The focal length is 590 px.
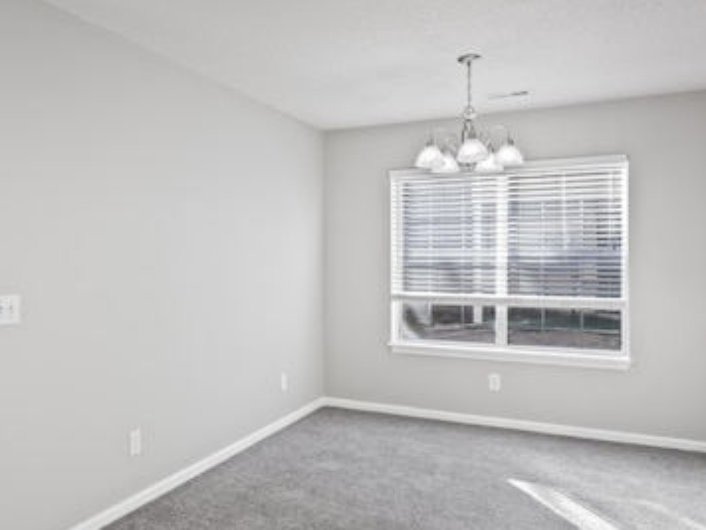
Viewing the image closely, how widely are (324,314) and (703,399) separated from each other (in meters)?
3.02

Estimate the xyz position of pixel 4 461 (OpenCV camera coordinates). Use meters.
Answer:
(-1.51, 0.85, 2.41)

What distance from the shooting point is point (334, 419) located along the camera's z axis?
4.96 metres

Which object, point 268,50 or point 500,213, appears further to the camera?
point 500,213

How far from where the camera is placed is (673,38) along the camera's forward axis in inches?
131

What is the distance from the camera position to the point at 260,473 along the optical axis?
12.2 feet

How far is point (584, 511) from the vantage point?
3.29m

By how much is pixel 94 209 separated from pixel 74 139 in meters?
0.35

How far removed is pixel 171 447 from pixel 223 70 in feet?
7.72

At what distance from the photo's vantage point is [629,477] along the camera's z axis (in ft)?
12.5

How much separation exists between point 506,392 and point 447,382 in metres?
0.49

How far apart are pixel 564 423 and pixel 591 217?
5.30ft

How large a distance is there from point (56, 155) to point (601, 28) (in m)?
2.80

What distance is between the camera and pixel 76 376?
9.11 feet

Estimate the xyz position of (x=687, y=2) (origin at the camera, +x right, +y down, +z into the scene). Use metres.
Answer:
(1.54, -1.21, 2.86)

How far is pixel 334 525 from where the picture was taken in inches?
119

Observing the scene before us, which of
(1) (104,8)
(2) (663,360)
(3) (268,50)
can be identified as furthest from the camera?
(2) (663,360)

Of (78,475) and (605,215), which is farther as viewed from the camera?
(605,215)

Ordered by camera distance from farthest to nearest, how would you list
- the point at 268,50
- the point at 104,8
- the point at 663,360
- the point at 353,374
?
1. the point at 353,374
2. the point at 663,360
3. the point at 268,50
4. the point at 104,8

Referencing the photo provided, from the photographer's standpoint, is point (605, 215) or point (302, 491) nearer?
point (302, 491)

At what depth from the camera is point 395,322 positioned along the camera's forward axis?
5.24 m

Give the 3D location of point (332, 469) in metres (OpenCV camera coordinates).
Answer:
(-0.15, 1.35, 3.82)

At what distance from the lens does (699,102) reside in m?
4.33
